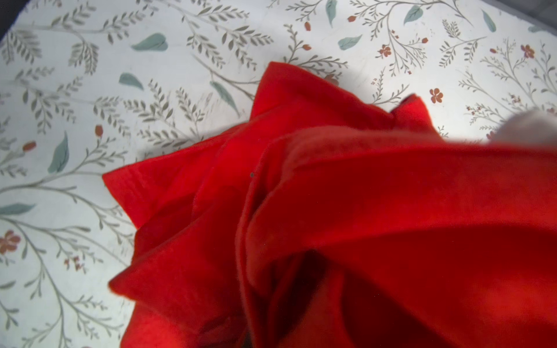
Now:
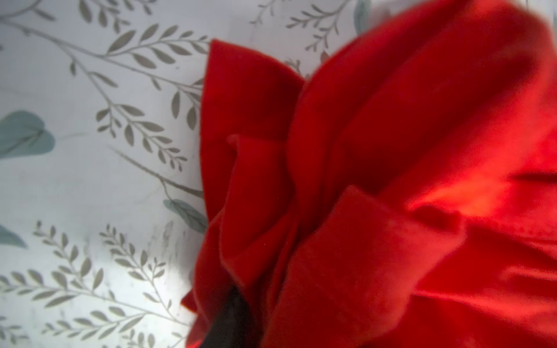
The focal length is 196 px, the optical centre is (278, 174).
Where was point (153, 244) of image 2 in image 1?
[200, 103]
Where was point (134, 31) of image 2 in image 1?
[211, 7]
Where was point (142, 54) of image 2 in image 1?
[212, 16]
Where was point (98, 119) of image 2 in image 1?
[188, 40]
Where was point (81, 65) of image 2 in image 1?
[186, 18]
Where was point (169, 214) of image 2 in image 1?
[211, 89]
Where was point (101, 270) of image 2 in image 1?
[171, 109]
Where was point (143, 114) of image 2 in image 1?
[208, 40]
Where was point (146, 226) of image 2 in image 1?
[198, 92]
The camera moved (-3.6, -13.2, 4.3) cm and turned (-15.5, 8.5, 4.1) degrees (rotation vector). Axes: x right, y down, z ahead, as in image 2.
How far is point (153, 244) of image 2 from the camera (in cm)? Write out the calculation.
Match in image 1: (200, 103)
Lens distortion: small
Corrected for the turn = (200, 103) rotated by (15.5, -8.5, -4.1) degrees = (139, 34)
Parallax in y = 34 - 244 = -210 px
Pixels from centre = 34 - 174 = -140 px
Depth = (focal length × move down - pixels from centre × move ahead) / parallax = (196 × (-13.2) - (-140) × 4.3) / (-210) = (-2587.2 - (-602)) / (-210) = -1985.2 / (-210) = 9.5 cm
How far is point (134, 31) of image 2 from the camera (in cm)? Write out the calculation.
Match in image 1: (211, 7)
Lens distortion: small, but non-square pixels can throw off triangulation
Depth ≈ 9.1 cm
